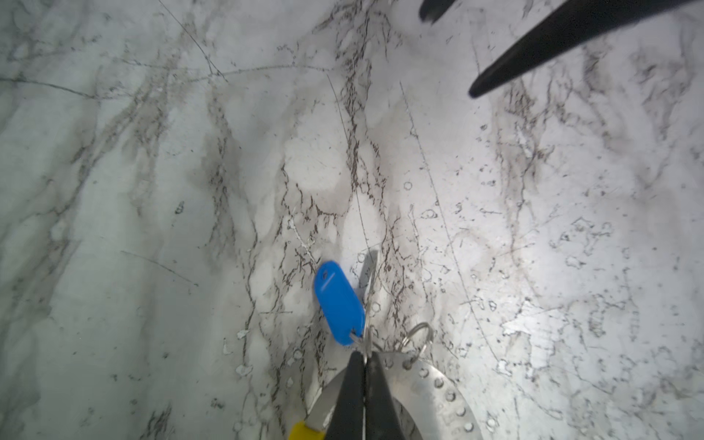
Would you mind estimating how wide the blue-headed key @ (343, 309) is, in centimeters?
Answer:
About 2.1 centimeters
